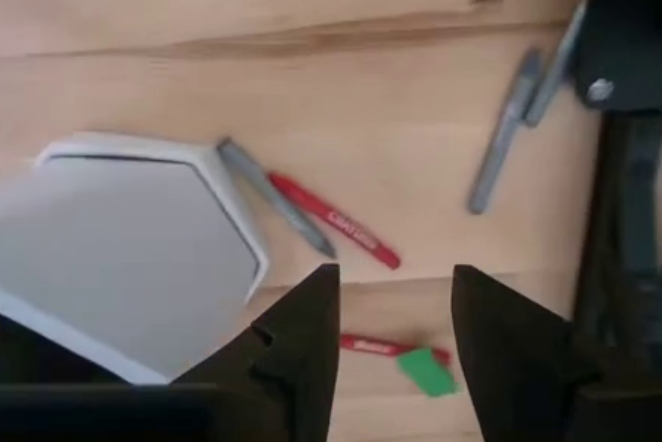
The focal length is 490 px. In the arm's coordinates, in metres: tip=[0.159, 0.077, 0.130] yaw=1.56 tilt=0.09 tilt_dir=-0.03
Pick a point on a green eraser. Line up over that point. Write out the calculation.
Green eraser: pixel (422, 371)
Going straight down, the gripper lands at: (376, 110)
Offset right in the picture ~ 0.032 m
Offset up in the picture ~ -0.162 m
Picture right, in the arm's axes = (cos(yaw), sin(yaw)) = (cos(1.56), sin(1.56)) = (0.011, 1.000)
Picture up, in the arm's axes = (-sin(yaw), cos(yaw)) = (-1.000, 0.011)
Move = offset right * picture right + offset up * picture up = 0.032 * (0.011, 1.000) + (-0.162) * (-1.000, 0.011) = (0.162, 0.030) m
Target = tip + move = (0.159, 0.077) + (0.162, 0.030) = (0.321, 0.107) m
Length of the move = sqrt(0.162**2 + 0.030**2) = 0.165 m
Lined up before the move (within 0.02 m)? 0.165 >= 0.02, so no
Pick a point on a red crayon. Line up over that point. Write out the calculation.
Red crayon: pixel (336, 218)
Going straight down, the gripper lands at: (376, 110)
Offset right in the picture ~ -0.020 m
Offset up in the picture ~ -0.058 m
Picture right, in the arm's axes = (cos(yaw), sin(yaw)) = (cos(1.56), sin(1.56)) = (0.011, 1.000)
Picture up, in the arm's axes = (-sin(yaw), cos(yaw)) = (-1.000, 0.011)
Move = offset right * picture right + offset up * picture up = -0.020 * (0.011, 1.000) + (-0.058) * (-1.000, 0.011) = (0.058, -0.021) m
Target = tip + move = (0.159, 0.077) + (0.058, -0.021) = (0.217, 0.056) m
Length of the move = sqrt(0.058**2 + (-0.021)**2) = 0.062 m
Lined up before the move (within 0.02 m)? 0.062 >= 0.02, so no
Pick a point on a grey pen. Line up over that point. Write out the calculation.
Grey pen: pixel (273, 197)
Going straight down, the gripper lands at: (376, 110)
Offset right in the picture ~ -0.053 m
Offset up in the picture ~ -0.046 m
Picture right, in the arm's axes = (cos(yaw), sin(yaw)) = (cos(1.56), sin(1.56)) = (0.011, 1.000)
Picture up, in the arm's axes = (-sin(yaw), cos(yaw)) = (-1.000, 0.011)
Move = offset right * picture right + offset up * picture up = -0.053 * (0.011, 1.000) + (-0.046) * (-1.000, 0.011) = (0.045, -0.054) m
Target = tip + move = (0.159, 0.077) + (0.045, -0.054) = (0.204, 0.023) m
Length of the move = sqrt(0.045**2 + (-0.054)**2) = 0.070 m
Lined up before the move (within 0.02 m)? 0.070 >= 0.02, so no
